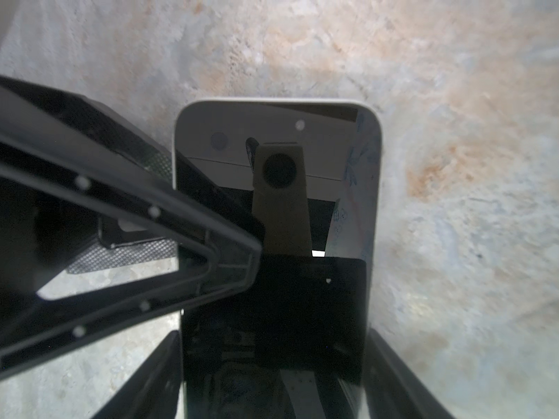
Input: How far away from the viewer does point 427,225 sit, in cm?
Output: 9.0
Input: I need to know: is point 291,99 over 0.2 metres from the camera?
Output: No.
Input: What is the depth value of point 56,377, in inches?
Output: 5.5
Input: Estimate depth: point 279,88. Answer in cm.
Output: 9.8
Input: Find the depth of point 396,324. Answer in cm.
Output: 9.5
